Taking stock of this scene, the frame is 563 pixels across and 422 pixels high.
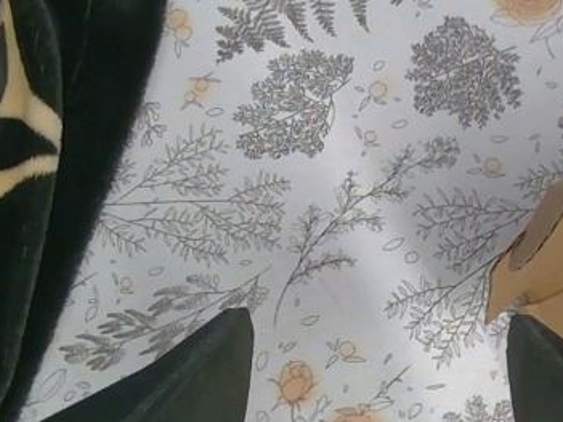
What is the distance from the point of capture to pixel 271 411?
337 mm

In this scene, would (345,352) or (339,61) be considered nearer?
(345,352)

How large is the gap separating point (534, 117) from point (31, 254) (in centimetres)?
26.4

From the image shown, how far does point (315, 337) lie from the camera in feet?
1.118

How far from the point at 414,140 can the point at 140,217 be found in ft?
0.489

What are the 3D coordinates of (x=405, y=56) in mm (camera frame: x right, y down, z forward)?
(66, -82, 364)

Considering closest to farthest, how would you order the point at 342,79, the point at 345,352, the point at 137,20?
the point at 345,352
the point at 342,79
the point at 137,20

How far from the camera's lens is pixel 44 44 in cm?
38.5

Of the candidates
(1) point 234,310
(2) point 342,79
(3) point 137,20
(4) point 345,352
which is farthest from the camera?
(3) point 137,20

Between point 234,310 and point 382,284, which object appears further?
point 382,284

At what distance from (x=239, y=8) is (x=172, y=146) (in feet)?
0.280

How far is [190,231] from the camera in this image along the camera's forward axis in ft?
1.211

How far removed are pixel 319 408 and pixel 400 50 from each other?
0.189m

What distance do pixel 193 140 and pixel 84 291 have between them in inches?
3.80

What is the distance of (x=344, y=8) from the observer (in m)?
0.378

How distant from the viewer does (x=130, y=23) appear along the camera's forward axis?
398 millimetres

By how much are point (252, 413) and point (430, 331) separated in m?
0.096

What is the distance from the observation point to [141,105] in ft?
1.289

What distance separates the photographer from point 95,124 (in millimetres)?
388

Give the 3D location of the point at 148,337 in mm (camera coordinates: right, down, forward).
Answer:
(-66, 64, 361)

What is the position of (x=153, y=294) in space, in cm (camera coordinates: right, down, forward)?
(-6.4, 4.3, 36.6)

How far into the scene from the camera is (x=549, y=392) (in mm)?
105
